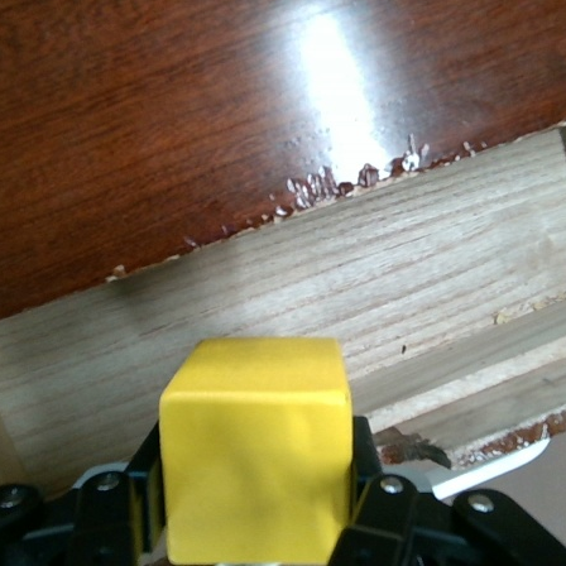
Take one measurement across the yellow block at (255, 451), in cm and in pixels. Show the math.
Physical size ≈ 4.9 cm
Opposite edges: (162, 451), (351, 451)
Size in pixels = 351 - 162 = 189 px
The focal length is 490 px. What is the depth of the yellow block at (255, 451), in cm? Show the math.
Distance = focal length * physical size / size in pixels = 490 * 4.9 / 189 = 12.7 cm
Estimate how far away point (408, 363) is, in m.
0.234
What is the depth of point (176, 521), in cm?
12.9
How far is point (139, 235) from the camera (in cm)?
13.6
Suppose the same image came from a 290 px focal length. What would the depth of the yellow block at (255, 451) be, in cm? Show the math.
Distance = focal length * physical size / size in pixels = 290 * 4.9 / 189 = 7.5 cm
